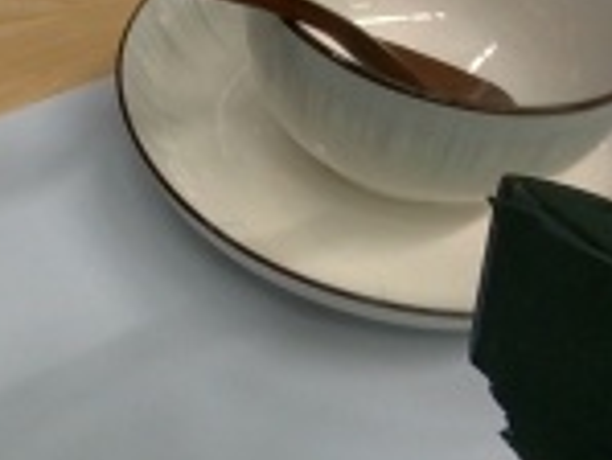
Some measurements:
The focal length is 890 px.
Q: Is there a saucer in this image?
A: Yep
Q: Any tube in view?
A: Nope
